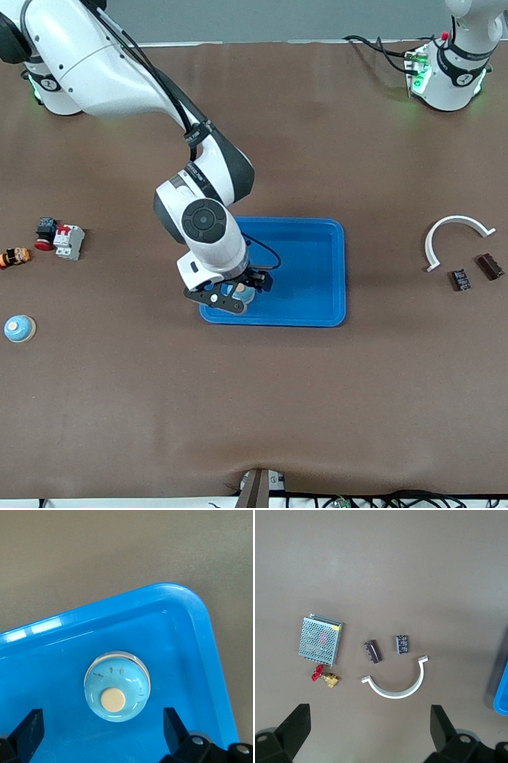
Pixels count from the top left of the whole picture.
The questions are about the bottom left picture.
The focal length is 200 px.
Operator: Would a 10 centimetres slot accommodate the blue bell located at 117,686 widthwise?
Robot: Yes.
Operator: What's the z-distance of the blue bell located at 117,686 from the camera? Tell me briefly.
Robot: Roughly 16.8 centimetres from the viewpoint.
